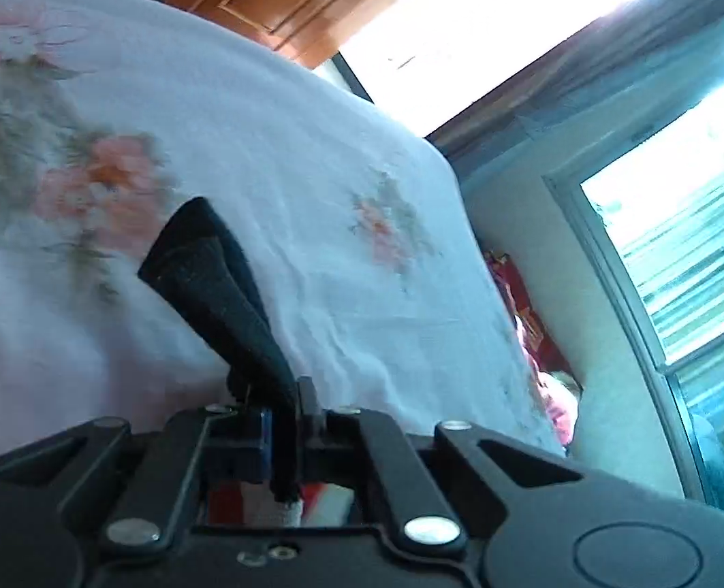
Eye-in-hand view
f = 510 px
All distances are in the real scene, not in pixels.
A straight line from the spot at pixel (329, 119) to the spot at pixel (662, 562) would be 39 cm long.
Along the camera's viewing axis, the spot at pixel (667, 124) is 170 cm out.
The 3D distance between the spot at pixel (571, 96) and the spot at pixel (388, 449) comes to 190 cm.
Straight-line distance, the spot at pixel (446, 243) to the spot at pixel (361, 145): 15 cm.
The distance between the lens and the spot at pixel (388, 449) is 9 cm.
Of the spot at pixel (446, 243) and the spot at pixel (571, 96), the more distant from the viewpoint is the spot at pixel (571, 96).
